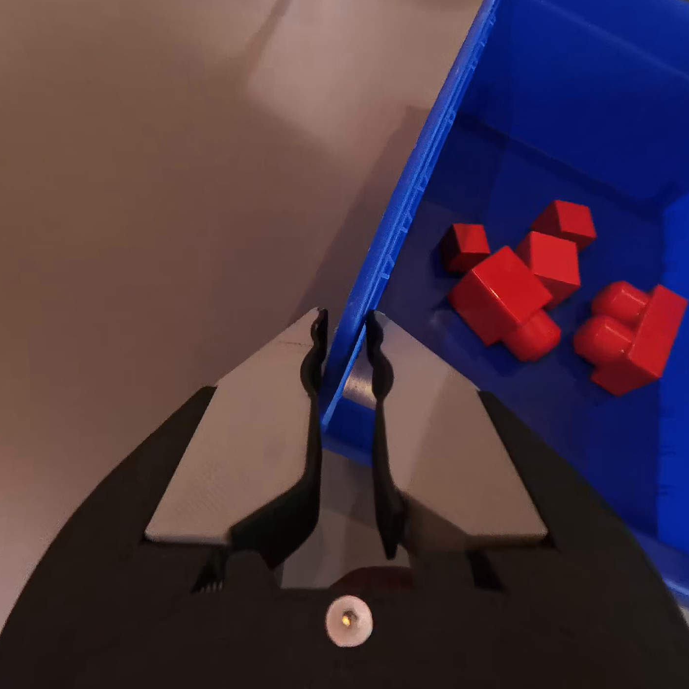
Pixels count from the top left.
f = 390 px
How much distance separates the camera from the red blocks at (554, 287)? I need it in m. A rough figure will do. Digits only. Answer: 0.23
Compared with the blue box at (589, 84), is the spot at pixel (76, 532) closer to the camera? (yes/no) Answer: Yes.
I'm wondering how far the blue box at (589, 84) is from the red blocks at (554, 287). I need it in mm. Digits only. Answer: 153
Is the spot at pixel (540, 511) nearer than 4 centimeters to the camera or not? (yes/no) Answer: No.
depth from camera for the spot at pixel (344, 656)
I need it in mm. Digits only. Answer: 46
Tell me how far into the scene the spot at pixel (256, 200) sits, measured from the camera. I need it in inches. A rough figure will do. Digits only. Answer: 9
